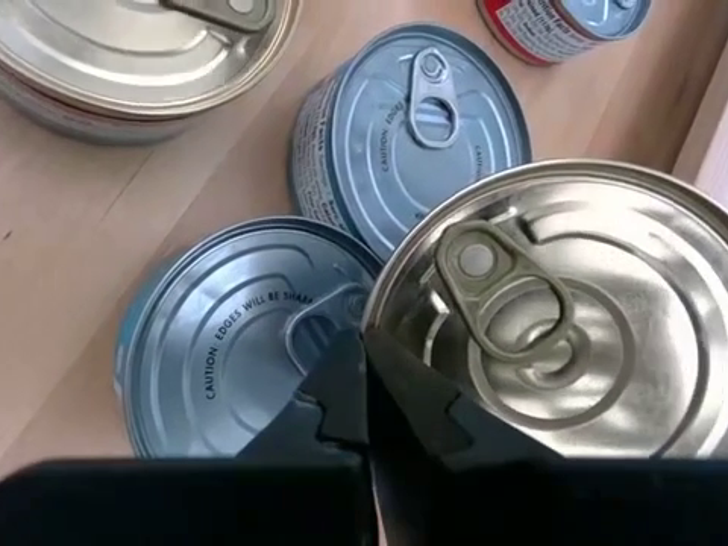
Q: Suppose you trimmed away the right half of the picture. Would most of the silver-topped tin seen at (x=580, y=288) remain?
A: no
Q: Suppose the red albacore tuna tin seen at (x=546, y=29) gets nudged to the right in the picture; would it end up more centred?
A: no
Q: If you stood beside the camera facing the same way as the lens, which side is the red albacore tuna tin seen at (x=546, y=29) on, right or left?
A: right
